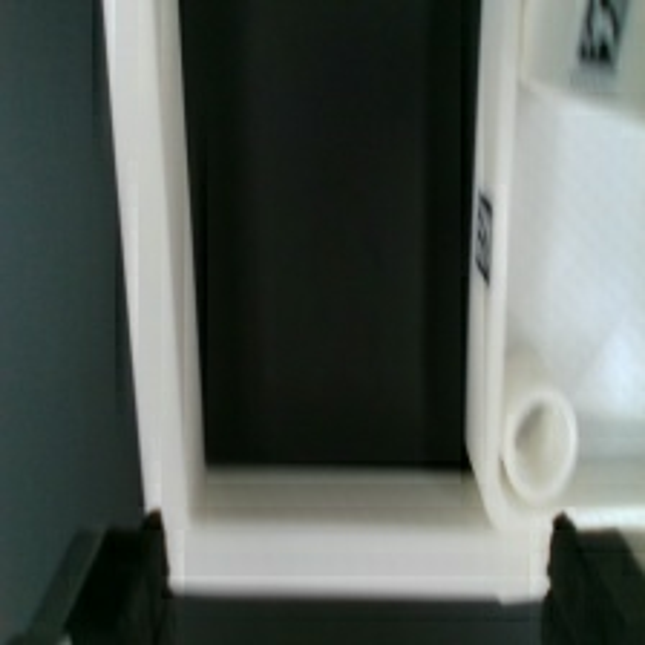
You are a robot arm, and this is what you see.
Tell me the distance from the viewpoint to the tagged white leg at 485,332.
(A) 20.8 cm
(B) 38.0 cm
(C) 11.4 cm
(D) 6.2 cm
A
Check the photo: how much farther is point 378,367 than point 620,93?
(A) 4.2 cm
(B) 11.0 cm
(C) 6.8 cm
B
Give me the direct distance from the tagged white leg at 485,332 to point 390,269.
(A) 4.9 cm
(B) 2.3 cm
A
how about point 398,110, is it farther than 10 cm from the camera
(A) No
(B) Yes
B
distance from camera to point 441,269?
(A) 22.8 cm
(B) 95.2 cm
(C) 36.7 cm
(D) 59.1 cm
A
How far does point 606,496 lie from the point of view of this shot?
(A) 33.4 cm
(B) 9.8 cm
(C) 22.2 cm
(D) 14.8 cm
C
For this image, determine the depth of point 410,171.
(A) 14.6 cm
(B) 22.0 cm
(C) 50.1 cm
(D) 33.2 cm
B
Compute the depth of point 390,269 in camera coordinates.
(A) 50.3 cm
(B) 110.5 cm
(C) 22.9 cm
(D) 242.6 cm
C
